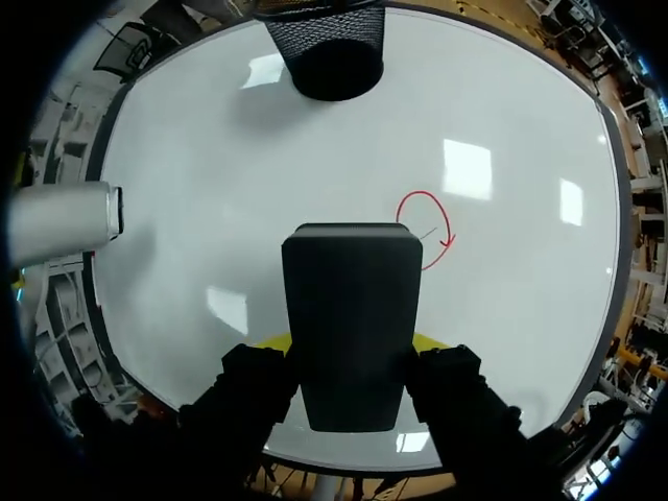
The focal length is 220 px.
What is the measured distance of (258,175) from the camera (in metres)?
0.164

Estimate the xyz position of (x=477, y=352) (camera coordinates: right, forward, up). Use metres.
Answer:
(0.120, 0.160, -0.093)

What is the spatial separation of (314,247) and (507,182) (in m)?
0.176

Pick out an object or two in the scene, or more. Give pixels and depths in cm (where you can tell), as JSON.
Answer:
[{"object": "probe", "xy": [63, 221]}, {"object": "mesh cup", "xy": [332, 53]}, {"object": "eraser", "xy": [354, 325], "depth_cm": 7.9}, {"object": "whiteboard", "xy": [262, 188], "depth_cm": 16.4}]

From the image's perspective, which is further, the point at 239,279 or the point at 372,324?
the point at 239,279

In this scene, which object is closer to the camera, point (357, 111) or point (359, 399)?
point (359, 399)

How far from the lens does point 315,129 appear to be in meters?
0.157

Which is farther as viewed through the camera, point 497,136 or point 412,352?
point 497,136

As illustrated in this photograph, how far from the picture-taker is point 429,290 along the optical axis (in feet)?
0.524

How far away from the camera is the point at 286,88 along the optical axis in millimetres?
155

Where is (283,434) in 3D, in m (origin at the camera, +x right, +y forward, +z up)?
(-0.077, 0.188, -0.223)

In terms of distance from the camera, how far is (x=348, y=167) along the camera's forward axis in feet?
0.516

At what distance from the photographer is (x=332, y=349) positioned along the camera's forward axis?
81mm

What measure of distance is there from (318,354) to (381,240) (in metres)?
0.052

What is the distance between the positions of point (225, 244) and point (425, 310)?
0.175m

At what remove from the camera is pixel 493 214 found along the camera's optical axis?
0.150 metres

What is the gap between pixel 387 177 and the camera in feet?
0.510

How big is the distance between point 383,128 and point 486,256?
131 mm
